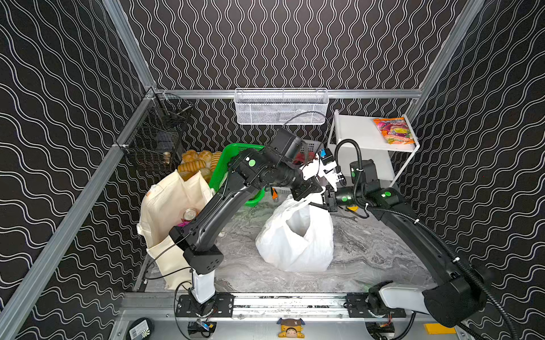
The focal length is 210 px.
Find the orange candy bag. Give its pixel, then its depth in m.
(396, 131), 0.812 m
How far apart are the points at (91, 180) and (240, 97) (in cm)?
62.0
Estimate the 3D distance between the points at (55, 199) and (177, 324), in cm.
53.0
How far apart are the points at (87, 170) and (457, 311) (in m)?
0.956
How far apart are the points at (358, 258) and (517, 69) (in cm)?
75.8
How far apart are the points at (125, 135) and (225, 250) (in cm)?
57.3
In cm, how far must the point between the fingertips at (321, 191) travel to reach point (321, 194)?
2.1
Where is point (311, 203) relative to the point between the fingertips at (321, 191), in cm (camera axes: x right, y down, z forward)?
-2.0, 4.2, 5.4
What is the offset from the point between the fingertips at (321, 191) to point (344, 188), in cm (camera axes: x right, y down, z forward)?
7.1, -0.8, 1.6
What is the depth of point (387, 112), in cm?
104.3
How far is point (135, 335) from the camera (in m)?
0.686
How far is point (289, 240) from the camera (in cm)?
68.4
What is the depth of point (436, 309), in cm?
44.6
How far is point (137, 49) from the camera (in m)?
0.806
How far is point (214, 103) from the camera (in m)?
1.019
